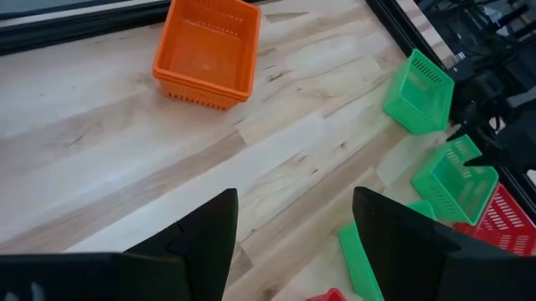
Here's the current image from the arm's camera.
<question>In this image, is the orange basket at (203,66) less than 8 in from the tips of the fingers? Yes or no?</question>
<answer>no</answer>
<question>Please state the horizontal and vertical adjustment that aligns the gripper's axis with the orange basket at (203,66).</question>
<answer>left: 4.2 in; up: 1.6 in</answer>
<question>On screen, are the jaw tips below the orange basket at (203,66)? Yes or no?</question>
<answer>yes</answer>
